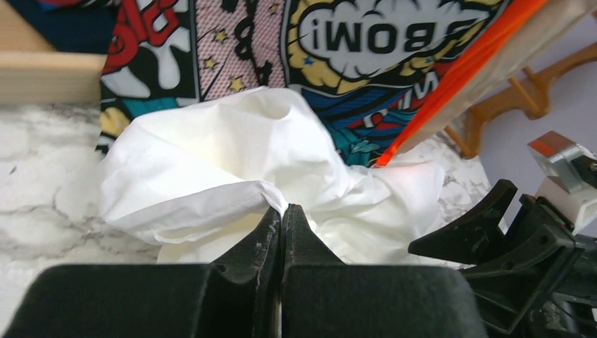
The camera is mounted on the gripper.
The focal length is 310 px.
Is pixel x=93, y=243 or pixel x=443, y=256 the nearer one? Closer: pixel x=93, y=243
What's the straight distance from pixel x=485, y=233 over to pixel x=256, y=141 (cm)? approx 25.2 cm
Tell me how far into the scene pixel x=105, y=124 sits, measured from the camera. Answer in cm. Roughly 26.1 cm from the viewpoint.
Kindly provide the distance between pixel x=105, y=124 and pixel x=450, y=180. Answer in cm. It comes to 59.3 cm.
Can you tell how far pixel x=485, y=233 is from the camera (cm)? Looks like 31.1 cm.
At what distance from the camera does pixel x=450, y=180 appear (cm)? About 61.6 cm.
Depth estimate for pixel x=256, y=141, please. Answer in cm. Depth: 23.2 cm.
